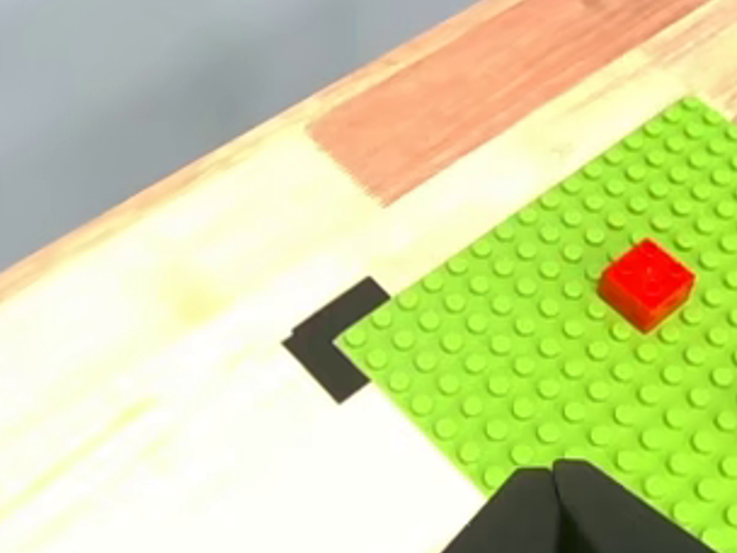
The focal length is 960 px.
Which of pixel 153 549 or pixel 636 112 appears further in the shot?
pixel 636 112

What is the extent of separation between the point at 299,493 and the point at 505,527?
13.23 inches

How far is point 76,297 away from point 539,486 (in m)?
0.419

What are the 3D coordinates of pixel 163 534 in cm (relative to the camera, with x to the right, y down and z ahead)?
(-8.5, 10.8, 40.2)

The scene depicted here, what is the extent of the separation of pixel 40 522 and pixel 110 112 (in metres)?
0.817

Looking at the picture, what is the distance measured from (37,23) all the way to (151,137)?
217 mm

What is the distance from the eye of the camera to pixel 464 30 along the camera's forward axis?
23.12 inches

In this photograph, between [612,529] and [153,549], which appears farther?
[153,549]

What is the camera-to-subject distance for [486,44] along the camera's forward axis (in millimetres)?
578

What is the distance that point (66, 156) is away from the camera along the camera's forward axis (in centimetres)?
115.3

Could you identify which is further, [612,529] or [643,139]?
[643,139]

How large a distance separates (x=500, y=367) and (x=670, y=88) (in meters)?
0.219

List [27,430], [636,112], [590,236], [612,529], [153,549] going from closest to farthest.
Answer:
[612,529] < [153,549] < [27,430] < [590,236] < [636,112]

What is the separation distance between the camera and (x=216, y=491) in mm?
412

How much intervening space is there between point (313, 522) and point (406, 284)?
0.130 m

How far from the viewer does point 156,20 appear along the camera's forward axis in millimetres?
1119

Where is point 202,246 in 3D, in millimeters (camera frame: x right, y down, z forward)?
(-83, -15, 495)

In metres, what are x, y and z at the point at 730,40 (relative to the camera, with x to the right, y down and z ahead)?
(0.221, -0.144, 0.570)

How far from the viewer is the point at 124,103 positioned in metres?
1.161

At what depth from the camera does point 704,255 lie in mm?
466

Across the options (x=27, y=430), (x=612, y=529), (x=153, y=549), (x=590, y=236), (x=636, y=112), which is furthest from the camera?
(x=636, y=112)

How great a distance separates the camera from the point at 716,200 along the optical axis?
0.491 metres

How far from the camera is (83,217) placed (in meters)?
1.217
